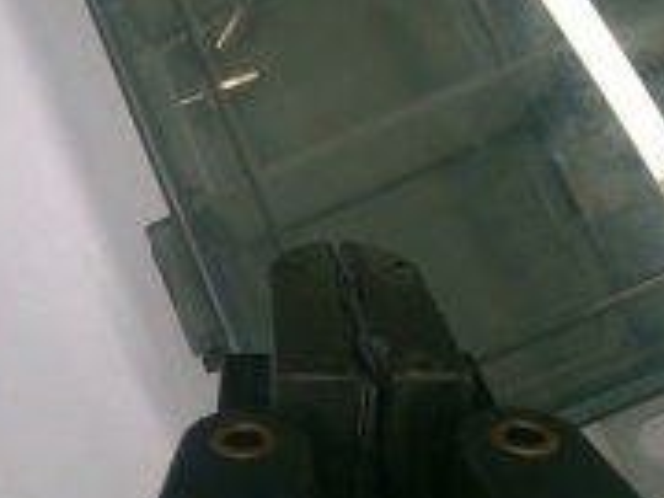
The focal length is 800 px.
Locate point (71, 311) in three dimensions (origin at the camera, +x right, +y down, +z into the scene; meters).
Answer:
(-0.054, 0.013, 0.161)

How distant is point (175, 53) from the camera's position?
0.549ft

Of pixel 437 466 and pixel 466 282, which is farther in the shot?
pixel 466 282

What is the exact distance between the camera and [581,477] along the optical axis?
6.7 cm

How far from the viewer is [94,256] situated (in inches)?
6.40

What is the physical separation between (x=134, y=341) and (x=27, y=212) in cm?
3.6

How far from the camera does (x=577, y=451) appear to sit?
0.070m

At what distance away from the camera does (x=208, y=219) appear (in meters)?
0.162

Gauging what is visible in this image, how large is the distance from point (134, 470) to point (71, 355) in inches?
1.04

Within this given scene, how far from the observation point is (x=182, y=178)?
163 millimetres

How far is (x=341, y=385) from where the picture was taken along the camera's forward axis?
0.077m

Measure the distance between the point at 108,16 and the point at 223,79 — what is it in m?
0.029

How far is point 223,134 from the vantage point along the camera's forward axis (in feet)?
0.540

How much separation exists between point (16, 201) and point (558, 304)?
0.369ft

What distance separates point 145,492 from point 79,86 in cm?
8.6

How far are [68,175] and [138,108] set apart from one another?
0.020m

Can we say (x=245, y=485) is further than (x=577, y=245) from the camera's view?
No

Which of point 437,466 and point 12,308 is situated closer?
point 437,466

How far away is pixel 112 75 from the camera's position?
16.8 centimetres

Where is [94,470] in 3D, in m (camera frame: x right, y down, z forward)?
(-0.048, 0.044, 0.157)

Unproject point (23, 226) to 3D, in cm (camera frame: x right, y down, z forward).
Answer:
(-6.5, -0.5, 16.4)
